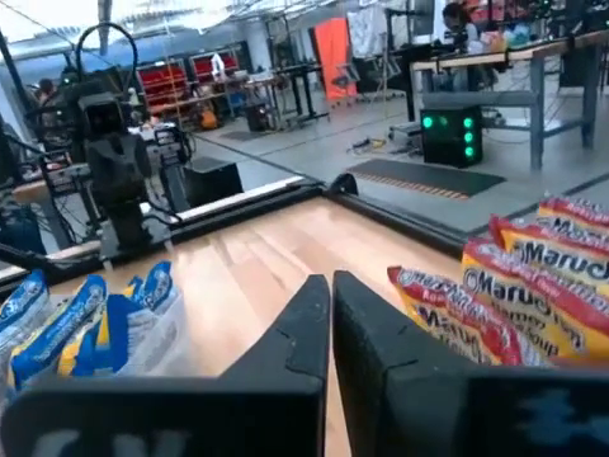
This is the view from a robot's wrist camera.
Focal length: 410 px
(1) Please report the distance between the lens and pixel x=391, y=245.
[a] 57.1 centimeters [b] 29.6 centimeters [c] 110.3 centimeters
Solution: [a] 57.1 centimeters
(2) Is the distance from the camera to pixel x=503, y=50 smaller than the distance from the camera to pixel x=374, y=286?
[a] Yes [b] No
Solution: [b] No
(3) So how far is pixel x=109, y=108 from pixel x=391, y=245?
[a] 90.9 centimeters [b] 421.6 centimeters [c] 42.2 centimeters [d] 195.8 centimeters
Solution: [c] 42.2 centimeters
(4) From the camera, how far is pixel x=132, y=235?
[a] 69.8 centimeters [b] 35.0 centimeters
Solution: [a] 69.8 centimeters
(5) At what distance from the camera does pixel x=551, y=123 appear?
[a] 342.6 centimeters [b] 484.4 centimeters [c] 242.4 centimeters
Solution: [a] 342.6 centimeters
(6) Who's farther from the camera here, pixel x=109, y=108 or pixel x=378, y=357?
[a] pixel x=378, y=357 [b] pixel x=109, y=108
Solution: [b] pixel x=109, y=108
